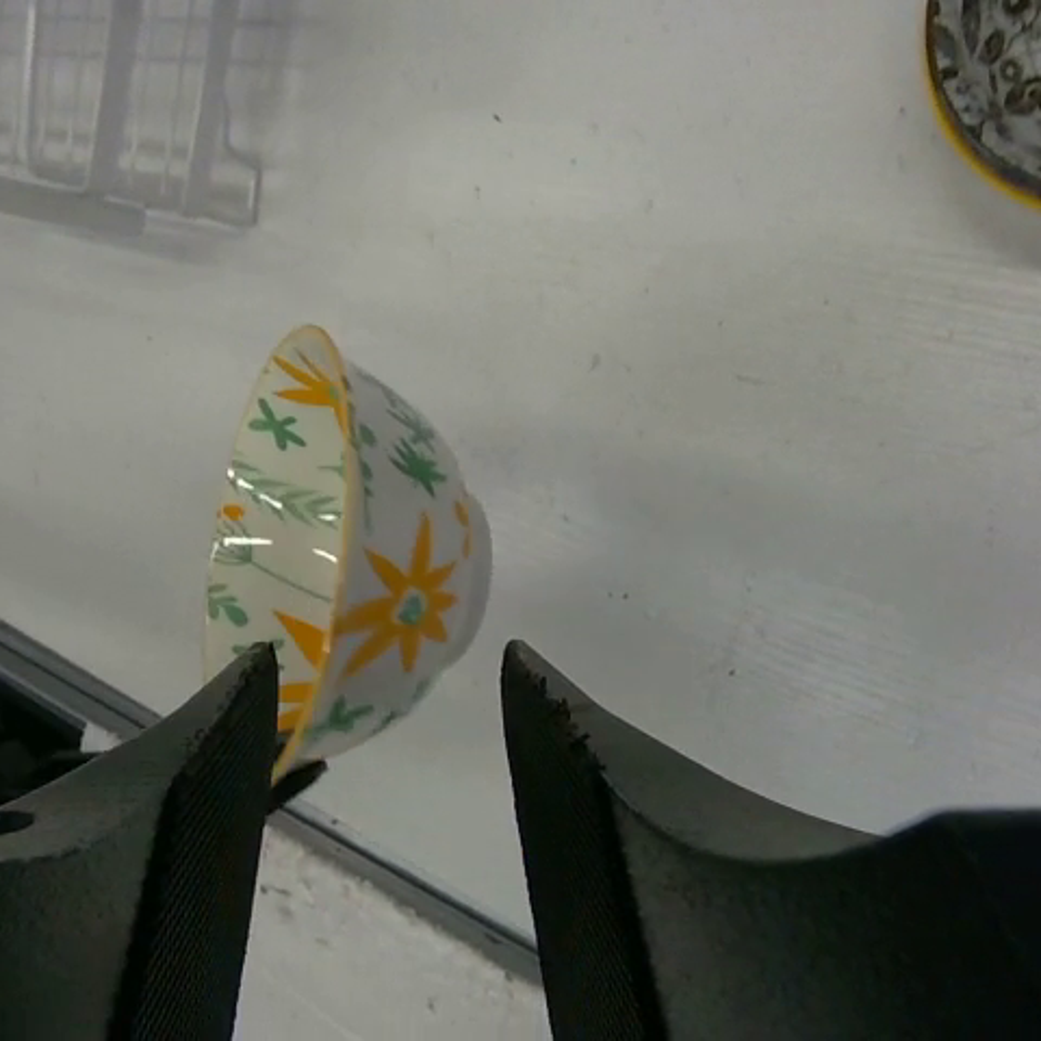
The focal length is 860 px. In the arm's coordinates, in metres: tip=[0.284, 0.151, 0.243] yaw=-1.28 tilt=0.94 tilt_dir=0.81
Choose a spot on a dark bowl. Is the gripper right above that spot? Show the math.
Dark bowl: pixel (1011, 76)
Where the gripper would land: (720, 532)
Offset right in the image ≈ 0.087 m
Offset up in the image ≈ 0.136 m
Image right, in the arm's axes = (cos(yaw), sin(yaw)) = (cos(-1.28), sin(-1.28)) = (0.287, -0.958)
Image up, in the arm's axes = (-sin(yaw), cos(yaw)) = (0.958, 0.287)
Move = offset right * image right + offset up * image up = 0.087 * (0.287, -0.958) + 0.136 * (0.958, 0.287) = (0.155, -0.044) m
Target = tip + move = (0.284, 0.151) + (0.155, -0.044) = (0.439, 0.107) m
Length of the move = sqrt(0.155^2 + (-0.044)^2) = 0.161 m
Lined up (within 0.02 m)? 0.161 >= 0.02, so no
